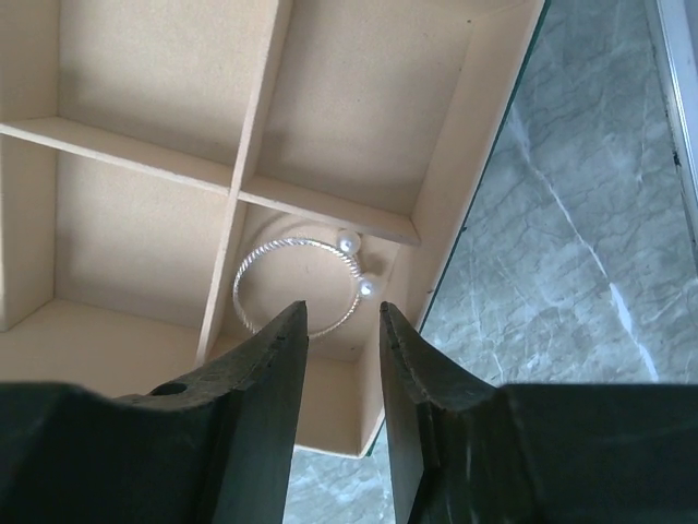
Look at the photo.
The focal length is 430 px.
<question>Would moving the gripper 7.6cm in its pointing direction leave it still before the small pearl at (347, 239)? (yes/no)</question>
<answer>No.</answer>
